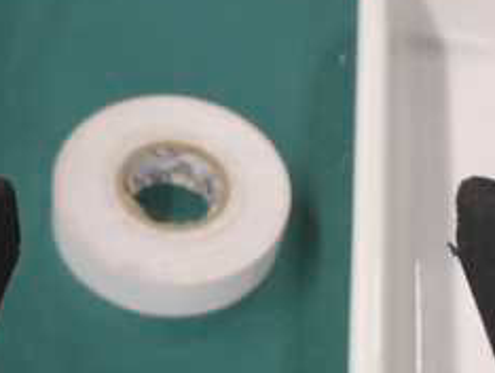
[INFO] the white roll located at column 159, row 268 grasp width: 7 centimetres
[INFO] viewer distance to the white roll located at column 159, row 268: 42 centimetres
